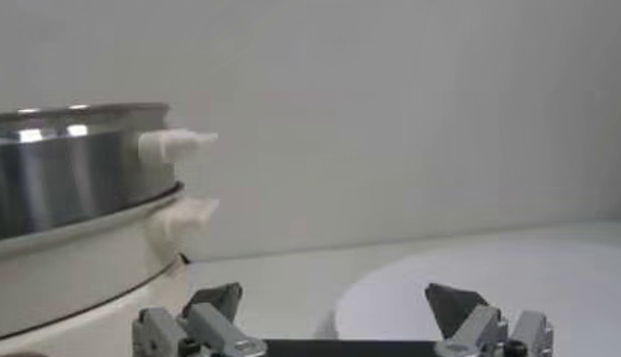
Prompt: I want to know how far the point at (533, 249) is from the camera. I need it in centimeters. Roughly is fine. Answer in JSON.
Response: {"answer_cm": 54}

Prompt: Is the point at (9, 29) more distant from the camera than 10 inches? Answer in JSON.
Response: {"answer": true}

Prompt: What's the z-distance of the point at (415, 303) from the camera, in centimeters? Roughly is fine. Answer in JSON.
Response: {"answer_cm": 46}

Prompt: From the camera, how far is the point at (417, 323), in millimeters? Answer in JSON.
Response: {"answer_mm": 426}

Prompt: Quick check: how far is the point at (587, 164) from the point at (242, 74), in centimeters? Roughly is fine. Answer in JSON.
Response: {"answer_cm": 49}

